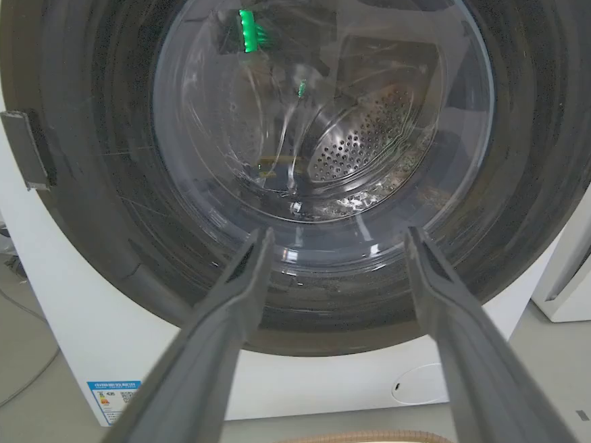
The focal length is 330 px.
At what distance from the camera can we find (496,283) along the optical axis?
13.15 inches

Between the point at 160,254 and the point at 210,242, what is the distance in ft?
0.157

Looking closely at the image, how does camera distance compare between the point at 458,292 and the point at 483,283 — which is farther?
the point at 483,283

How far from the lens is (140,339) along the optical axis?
1.418 feet

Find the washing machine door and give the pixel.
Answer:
(321,119)

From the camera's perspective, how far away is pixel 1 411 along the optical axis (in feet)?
1.926

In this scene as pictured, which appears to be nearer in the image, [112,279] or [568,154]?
[568,154]

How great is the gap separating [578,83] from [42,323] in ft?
3.182

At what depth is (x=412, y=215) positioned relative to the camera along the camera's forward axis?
37.3 cm

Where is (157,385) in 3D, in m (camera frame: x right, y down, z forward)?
(-0.026, 0.031, 0.066)

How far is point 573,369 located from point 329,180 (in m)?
0.701

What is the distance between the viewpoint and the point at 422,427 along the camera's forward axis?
0.533 metres

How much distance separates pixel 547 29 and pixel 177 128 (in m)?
0.327

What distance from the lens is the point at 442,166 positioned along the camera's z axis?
1.141ft

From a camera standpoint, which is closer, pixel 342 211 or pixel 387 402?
pixel 342 211

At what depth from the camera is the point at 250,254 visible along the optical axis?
0.099 metres

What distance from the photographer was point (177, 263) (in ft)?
1.142

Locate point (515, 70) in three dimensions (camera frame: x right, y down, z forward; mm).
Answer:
(191, -133, 261)

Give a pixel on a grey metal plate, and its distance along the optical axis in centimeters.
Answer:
(25, 148), 27.5 centimeters
